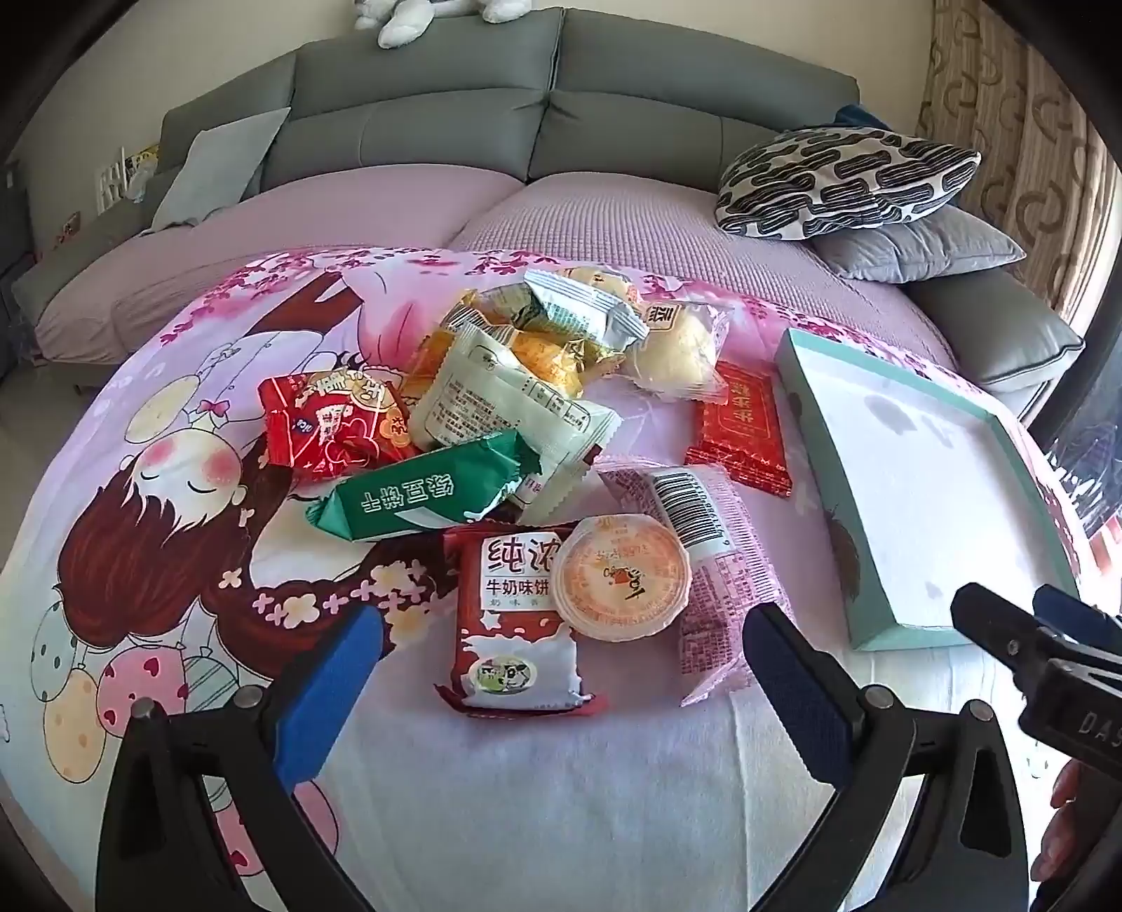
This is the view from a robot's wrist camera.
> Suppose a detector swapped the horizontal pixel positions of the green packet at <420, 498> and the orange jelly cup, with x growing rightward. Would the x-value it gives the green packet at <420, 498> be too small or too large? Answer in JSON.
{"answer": "too large"}
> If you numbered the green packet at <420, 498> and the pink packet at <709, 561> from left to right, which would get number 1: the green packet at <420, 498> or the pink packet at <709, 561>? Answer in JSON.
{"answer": "the green packet"}
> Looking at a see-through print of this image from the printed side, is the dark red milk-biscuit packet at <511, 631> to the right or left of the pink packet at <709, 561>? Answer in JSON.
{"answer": "left"}
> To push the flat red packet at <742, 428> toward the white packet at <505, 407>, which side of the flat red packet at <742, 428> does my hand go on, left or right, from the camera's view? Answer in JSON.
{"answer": "right"}
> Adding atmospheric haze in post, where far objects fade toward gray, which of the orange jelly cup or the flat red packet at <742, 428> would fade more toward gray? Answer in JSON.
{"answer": "the flat red packet"}
